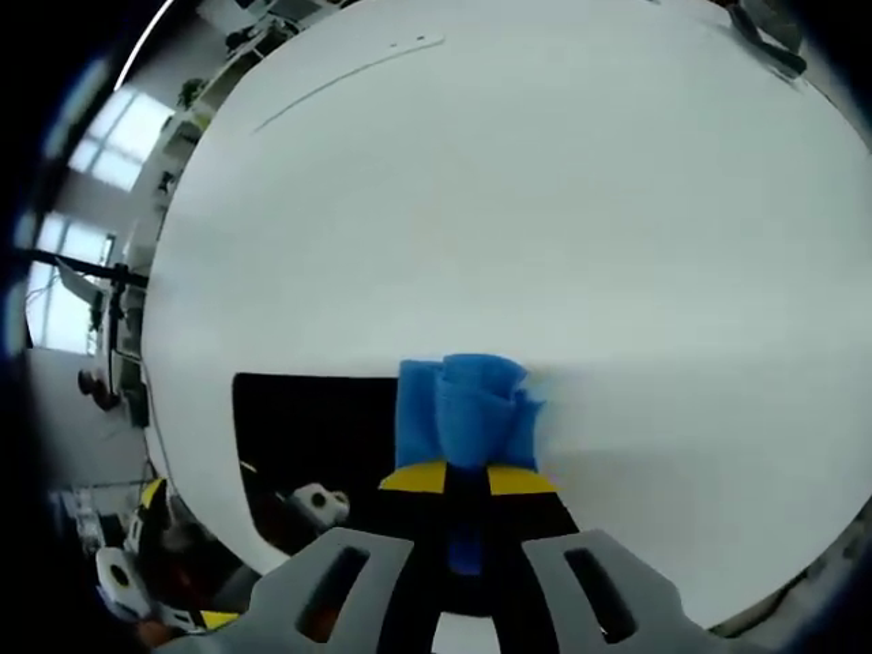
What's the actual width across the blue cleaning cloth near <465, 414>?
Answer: 5.9 centimetres.
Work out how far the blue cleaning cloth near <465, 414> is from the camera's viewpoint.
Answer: 10.0 centimetres.
